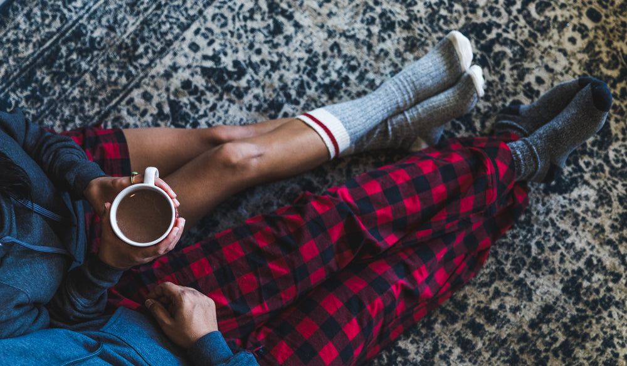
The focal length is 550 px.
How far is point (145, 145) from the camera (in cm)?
104.7
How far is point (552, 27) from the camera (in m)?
1.231
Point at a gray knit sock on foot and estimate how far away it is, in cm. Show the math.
Pixel: (392, 94)
Edge pixels: (320, 136), (471, 48)
Size in pixels = sqrt((471 - 320)^2 + (136 - 48)^2) = 175 px
Real size ≈ 36.1 cm
Depth = focal length * real size / size in pixels = 550 * 36.1 / 175 = 113.5 cm
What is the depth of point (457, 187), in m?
0.999
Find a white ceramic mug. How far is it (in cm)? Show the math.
Pixel: (128, 192)
Edge pixels: (126, 242), (156, 168)
Size in pixels = sqrt((156 - 126)^2 + (242 - 168)^2) = 80 px
Real size ≈ 10.4 cm
Depth = focal length * real size / size in pixels = 550 * 10.4 / 80 = 71.5 cm
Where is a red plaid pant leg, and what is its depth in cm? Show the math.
Pixel: (346, 244)
Edge pixels: (114, 304), (515, 185)
Size in pixels = sqrt((515 - 114)^2 + (304 - 185)^2) = 418 px
Real size ≈ 73.8 cm
Depth = focal length * real size / size in pixels = 550 * 73.8 / 418 = 97.1 cm
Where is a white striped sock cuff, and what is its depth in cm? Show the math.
Pixel: (328, 130)
Edge pixels: (310, 111), (345, 149)
Size in pixels = sqrt((345 - 310)^2 + (149 - 111)^2) = 52 px
Real size ≈ 10.1 cm
Depth = focal length * real size / size in pixels = 550 * 10.1 / 52 = 106.8 cm
